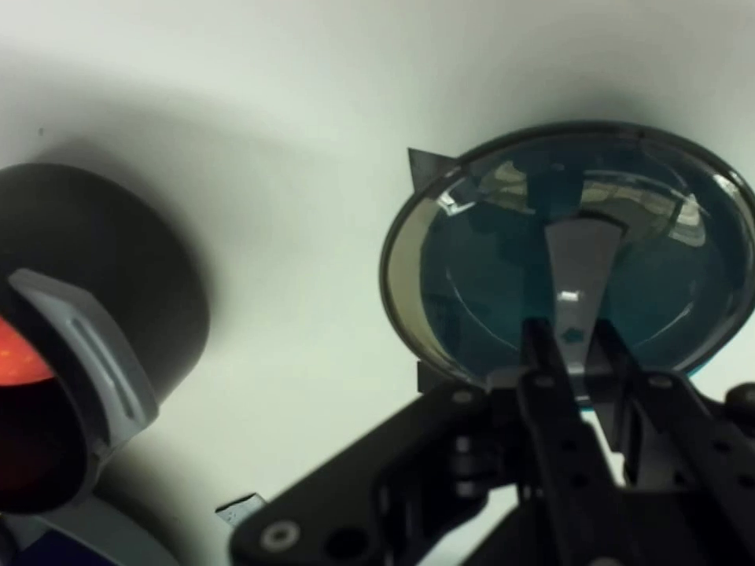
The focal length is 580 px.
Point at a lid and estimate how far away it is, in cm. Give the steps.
Position in the image: (598, 209)
Edges: (566, 124), (580, 343)
Size in the image = sqrt((580 - 566)^2 + (343 - 124)^2) = 219 px
Actual size: about 6.2 cm
Distance from the camera = focal length * actual size / size in the image = 580 * 6.2 / 219 = 16.4 cm
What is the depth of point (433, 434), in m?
0.107
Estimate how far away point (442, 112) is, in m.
0.207
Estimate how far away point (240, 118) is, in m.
0.217
